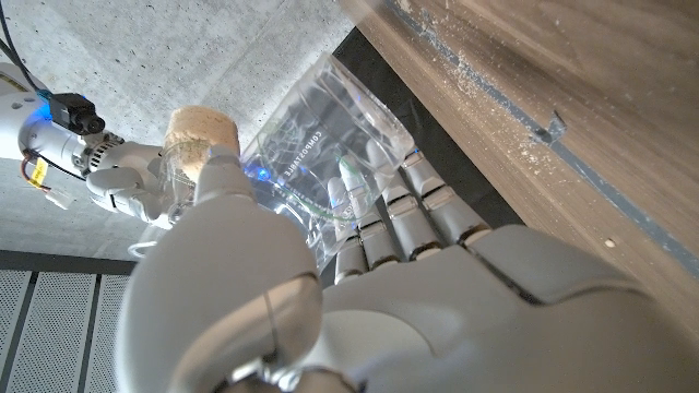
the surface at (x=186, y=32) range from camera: 71.5 cm.
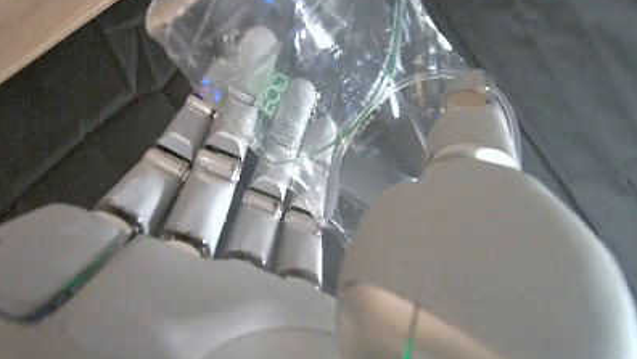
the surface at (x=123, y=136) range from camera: 46.5 cm.
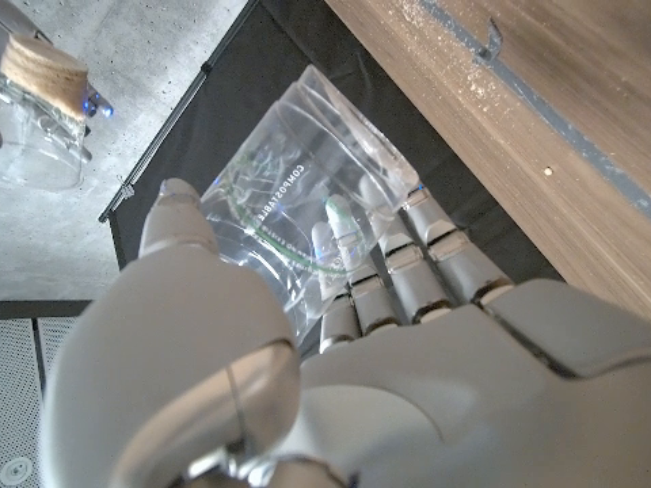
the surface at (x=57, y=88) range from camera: 31.6 cm.
